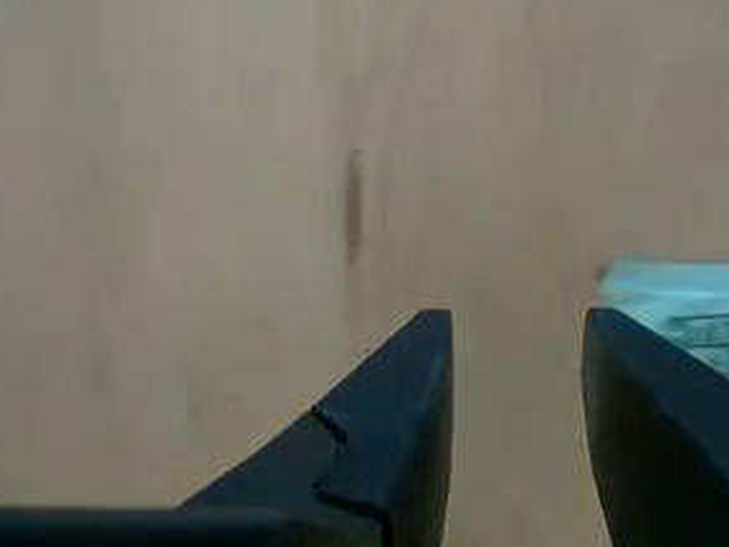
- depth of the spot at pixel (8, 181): 17 cm
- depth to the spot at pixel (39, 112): 17 cm
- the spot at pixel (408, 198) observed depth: 17 cm
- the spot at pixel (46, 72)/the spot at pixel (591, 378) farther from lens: the spot at pixel (46, 72)
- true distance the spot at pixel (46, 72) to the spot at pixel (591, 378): 13 cm
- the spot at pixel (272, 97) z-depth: 17 cm
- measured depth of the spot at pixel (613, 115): 16 cm
